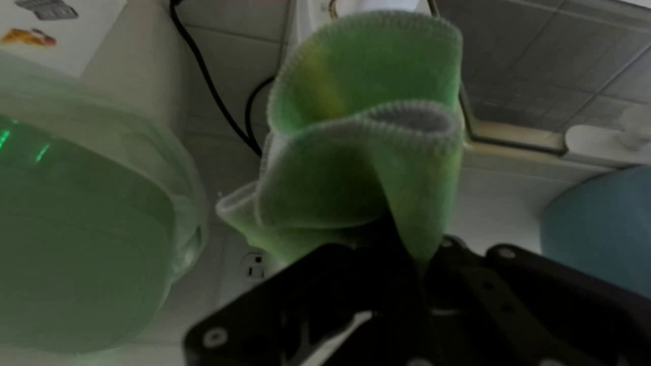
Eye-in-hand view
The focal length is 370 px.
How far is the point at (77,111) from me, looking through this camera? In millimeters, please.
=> The point at (77,111) sits about 171 mm away.
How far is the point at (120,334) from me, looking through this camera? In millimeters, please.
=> The point at (120,334) sits about 233 mm away.
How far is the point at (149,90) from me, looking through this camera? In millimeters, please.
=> The point at (149,90) sits about 231 mm away.
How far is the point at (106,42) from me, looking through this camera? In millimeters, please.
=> The point at (106,42) sits about 223 mm away.
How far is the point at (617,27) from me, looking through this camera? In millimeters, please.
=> The point at (617,27) sits about 333 mm away.
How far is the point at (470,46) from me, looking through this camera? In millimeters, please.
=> The point at (470,46) sits about 343 mm away.
